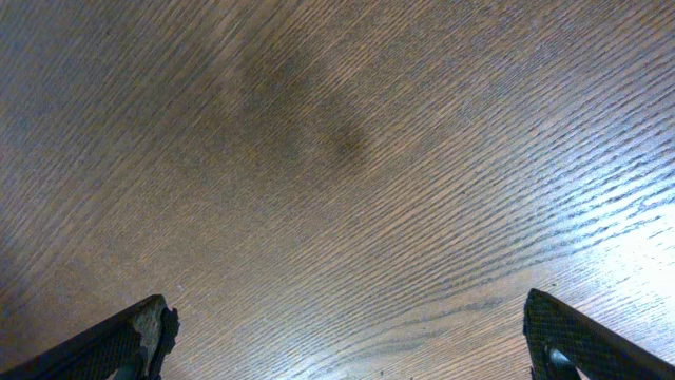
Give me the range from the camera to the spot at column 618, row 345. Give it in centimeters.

Approximately 6.4 centimeters

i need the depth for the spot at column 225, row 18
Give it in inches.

Approximately 6.2 inches

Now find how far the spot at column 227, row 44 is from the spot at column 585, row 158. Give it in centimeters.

Approximately 16.9 centimeters

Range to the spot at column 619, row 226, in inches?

Approximately 6.0 inches

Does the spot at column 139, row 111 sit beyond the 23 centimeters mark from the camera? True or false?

False

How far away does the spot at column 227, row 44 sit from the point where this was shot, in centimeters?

Approximately 16.0 centimeters

